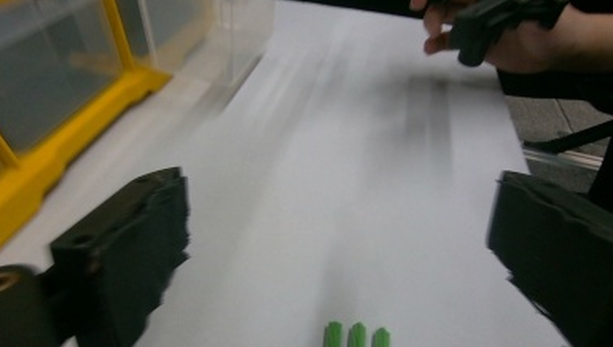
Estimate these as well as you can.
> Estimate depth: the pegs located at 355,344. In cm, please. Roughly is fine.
17
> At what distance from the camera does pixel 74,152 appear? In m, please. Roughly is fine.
0.24
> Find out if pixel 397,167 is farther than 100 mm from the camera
yes
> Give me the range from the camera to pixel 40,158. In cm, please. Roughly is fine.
21
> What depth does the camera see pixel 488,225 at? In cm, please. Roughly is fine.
23
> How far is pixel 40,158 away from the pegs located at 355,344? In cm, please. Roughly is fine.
22
